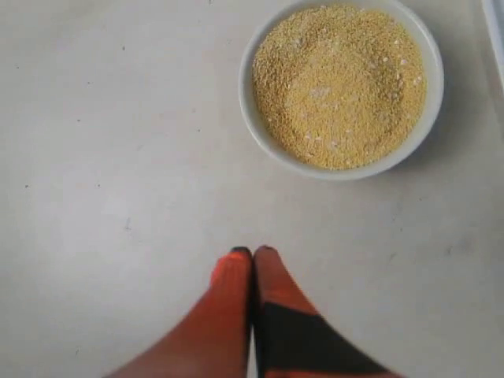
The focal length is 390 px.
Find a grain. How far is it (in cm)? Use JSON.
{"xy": [340, 83], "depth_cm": 25.5}
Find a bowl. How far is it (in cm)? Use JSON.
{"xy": [403, 15], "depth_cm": 24.5}
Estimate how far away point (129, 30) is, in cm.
33.0
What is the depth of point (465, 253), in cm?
27.7
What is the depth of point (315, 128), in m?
0.27
